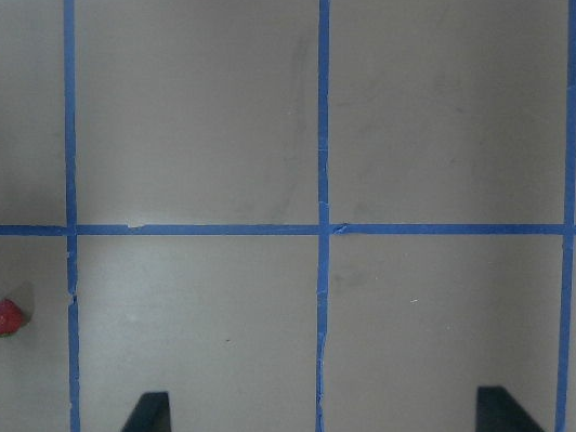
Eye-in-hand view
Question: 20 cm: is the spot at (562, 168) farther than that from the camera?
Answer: yes

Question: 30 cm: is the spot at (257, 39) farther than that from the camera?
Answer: yes

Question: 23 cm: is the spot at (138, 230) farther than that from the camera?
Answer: yes

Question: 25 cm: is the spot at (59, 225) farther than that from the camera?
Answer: yes

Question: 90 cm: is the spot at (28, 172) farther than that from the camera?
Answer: no

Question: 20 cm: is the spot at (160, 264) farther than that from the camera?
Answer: yes

